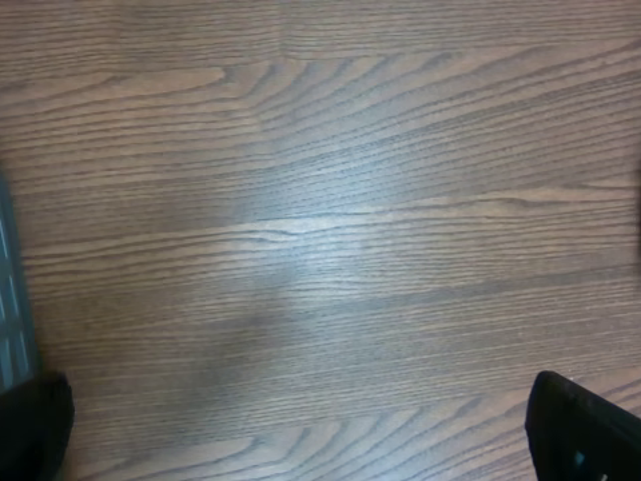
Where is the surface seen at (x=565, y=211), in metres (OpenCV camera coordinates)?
(0.207, -0.024, 0.378)

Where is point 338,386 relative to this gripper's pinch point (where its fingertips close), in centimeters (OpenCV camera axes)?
(2.0, 8.0, 24.5)

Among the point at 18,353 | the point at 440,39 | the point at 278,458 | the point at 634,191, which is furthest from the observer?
the point at 634,191

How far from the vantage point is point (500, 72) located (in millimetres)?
372

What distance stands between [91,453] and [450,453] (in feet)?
0.914

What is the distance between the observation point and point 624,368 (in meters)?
0.384

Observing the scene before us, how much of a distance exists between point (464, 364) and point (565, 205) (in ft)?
0.525

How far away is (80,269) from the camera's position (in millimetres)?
308

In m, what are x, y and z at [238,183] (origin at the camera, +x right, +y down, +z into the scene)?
(-0.063, -0.044, 0.330)

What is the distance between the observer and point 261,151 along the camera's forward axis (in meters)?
0.334

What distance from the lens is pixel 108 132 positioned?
0.314 metres

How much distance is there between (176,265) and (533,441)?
0.278 metres

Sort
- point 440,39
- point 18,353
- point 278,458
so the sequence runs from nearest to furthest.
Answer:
point 18,353 < point 278,458 < point 440,39

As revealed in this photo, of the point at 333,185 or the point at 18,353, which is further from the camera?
the point at 333,185

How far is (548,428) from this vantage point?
8.2cm

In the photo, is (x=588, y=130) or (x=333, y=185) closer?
(x=333, y=185)

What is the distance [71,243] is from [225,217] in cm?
11.4

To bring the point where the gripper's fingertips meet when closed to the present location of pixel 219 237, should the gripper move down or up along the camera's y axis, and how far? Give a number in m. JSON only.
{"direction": "up", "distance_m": 0.037}

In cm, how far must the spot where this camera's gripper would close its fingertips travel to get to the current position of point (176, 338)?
24.9

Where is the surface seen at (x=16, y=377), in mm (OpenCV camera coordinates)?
(-189, 85, 256)

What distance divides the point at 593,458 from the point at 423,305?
0.941 feet

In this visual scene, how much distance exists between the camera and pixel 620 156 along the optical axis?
38.9cm

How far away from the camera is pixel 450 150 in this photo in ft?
1.187

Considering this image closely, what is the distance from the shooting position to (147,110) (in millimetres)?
320

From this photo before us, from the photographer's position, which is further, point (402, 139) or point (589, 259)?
point (589, 259)

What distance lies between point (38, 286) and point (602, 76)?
0.491 meters

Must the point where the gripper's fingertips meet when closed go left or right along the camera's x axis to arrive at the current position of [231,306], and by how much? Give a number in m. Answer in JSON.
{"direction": "left", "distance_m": 0.061}
